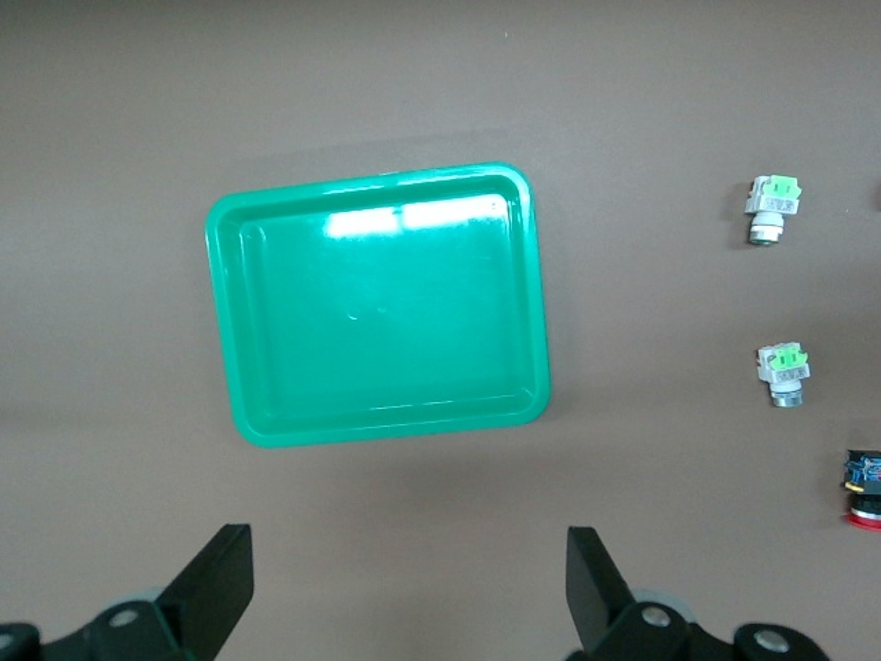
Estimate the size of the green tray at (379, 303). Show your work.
True size ≈ 33.2 cm
Edges: (219, 324), (542, 290)
Apparent size = sqrt((542 - 219)^2 + (324 - 290)^2) = 325 px
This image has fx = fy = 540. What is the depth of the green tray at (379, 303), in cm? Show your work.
Depth = focal length * true size / apparent size = 540 * 33.2 / 325 = 55.2 cm
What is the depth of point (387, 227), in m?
0.56
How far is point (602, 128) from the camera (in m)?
0.54
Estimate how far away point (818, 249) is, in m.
0.54
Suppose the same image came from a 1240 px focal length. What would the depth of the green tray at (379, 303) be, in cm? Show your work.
Depth = focal length * true size / apparent size = 1240 * 33.2 / 325 = 126.7 cm
